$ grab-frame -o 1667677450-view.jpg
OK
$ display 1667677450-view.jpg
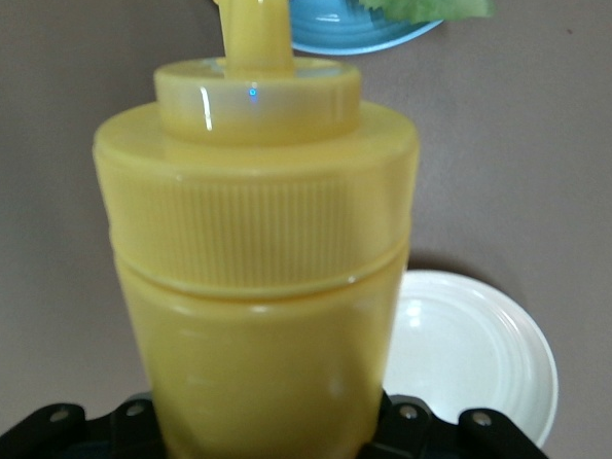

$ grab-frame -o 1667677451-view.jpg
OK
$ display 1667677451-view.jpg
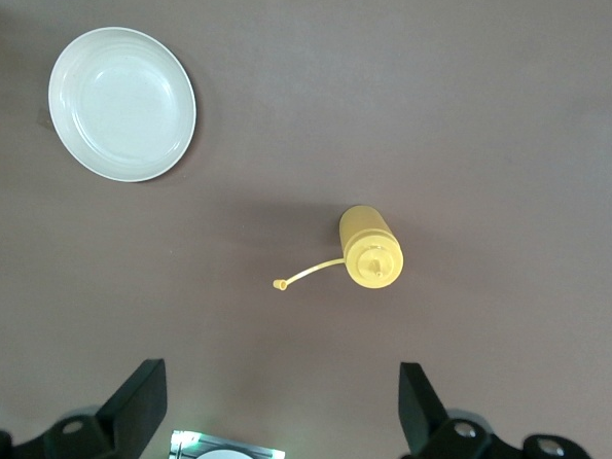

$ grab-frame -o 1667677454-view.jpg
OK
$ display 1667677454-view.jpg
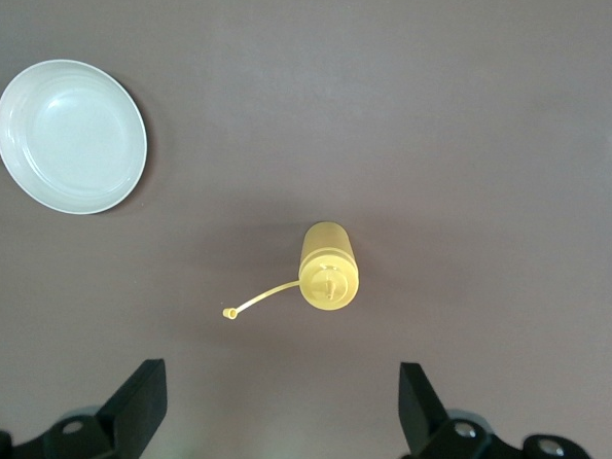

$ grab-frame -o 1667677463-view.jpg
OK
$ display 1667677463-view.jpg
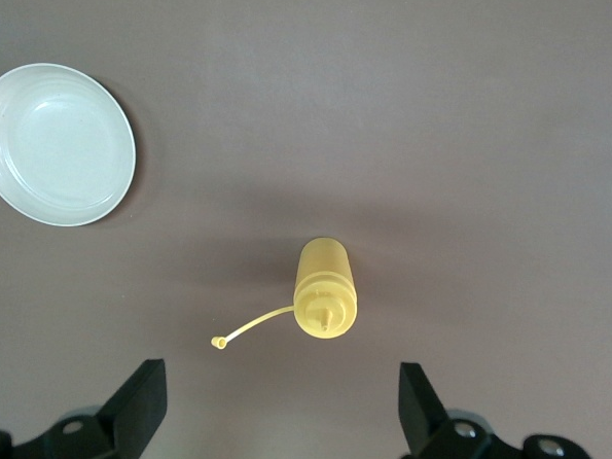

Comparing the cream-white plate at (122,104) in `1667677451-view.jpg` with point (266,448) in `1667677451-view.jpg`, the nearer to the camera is the cream-white plate at (122,104) in `1667677451-view.jpg`.
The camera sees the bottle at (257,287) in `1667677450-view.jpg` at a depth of 3.0 inches.
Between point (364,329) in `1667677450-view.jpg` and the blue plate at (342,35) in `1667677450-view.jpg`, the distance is 7.0 inches.
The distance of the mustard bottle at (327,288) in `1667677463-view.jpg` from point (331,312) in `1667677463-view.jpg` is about 0.9 inches.
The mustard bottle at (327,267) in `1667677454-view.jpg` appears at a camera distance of 16.0 inches.
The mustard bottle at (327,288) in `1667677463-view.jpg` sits 15.1 inches from the camera.
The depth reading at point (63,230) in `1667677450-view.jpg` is 11.3 inches.
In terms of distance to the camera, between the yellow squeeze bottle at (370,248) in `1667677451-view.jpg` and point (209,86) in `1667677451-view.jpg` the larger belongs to point (209,86) in `1667677451-view.jpg`.
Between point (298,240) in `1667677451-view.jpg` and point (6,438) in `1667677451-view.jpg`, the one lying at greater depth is point (298,240) in `1667677451-view.jpg`.
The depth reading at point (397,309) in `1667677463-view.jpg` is 22.1 inches.
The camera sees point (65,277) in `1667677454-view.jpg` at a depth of 23.4 inches.
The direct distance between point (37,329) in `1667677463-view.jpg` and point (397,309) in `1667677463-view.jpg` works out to 20.6 inches.
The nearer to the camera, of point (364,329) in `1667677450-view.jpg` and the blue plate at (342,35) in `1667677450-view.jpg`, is point (364,329) in `1667677450-view.jpg`.
